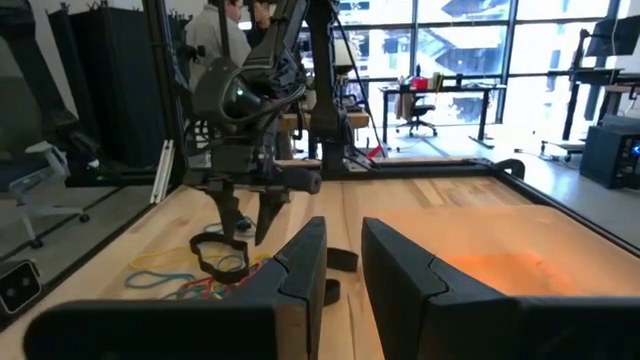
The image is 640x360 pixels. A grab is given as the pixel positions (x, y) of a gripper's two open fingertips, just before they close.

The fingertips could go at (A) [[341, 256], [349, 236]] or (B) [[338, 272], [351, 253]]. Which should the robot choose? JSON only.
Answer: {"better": "B", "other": "finger_hits_object"}

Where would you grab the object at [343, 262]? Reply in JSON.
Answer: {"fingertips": [[325, 256], [367, 264]]}

